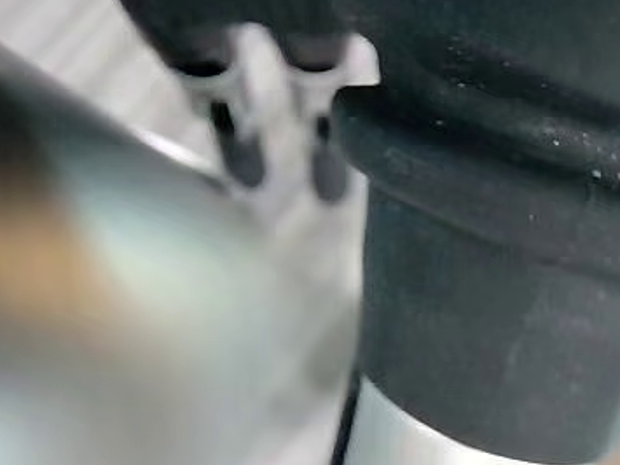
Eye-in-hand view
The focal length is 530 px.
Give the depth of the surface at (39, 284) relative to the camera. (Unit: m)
0.129
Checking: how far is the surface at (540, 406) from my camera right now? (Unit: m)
0.073
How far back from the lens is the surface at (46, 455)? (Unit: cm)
10.1
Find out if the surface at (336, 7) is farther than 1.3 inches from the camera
Yes.
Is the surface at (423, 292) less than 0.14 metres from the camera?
Yes.
